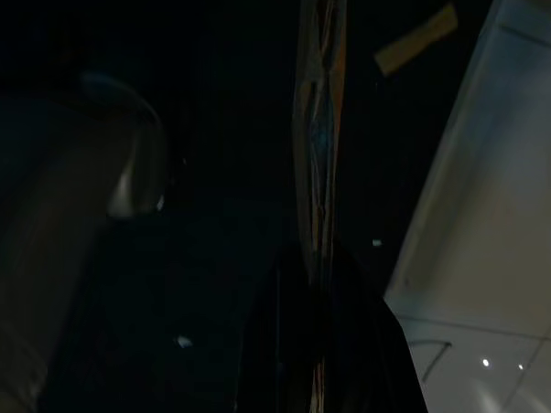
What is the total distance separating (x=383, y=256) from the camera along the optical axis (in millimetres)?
739

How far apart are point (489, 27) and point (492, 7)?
2.9 cm

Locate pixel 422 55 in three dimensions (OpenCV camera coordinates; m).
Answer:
(0.233, -0.240, 0.576)

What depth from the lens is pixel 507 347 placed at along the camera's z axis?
88.3cm

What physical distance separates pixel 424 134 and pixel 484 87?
13.4 cm

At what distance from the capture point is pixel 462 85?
0.62 meters

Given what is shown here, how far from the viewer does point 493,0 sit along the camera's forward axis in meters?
0.57

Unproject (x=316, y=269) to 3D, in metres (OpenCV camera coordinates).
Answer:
(0.009, 0.014, 0.082)

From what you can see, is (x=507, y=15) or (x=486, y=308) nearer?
(x=507, y=15)

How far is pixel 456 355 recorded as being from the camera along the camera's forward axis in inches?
34.29

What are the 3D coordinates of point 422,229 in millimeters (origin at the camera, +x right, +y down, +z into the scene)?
(292, 46, 732)

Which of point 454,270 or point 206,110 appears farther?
point 454,270

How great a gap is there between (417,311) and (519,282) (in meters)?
0.25

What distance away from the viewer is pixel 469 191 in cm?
71.9

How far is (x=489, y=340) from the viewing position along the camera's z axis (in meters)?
0.87

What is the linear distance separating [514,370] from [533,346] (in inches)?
2.93

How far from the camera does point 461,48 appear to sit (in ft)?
1.91

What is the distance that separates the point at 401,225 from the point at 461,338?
14.18 inches

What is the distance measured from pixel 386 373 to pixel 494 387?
1.08 meters

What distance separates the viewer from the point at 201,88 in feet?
1.74

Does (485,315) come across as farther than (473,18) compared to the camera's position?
Yes
